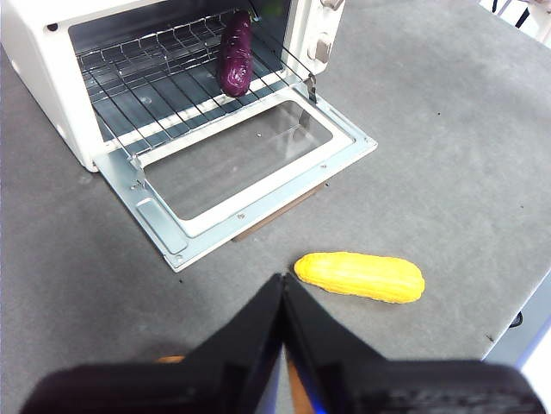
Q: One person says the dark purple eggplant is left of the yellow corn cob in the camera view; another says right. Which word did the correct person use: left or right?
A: left
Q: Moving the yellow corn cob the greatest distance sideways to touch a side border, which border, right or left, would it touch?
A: left
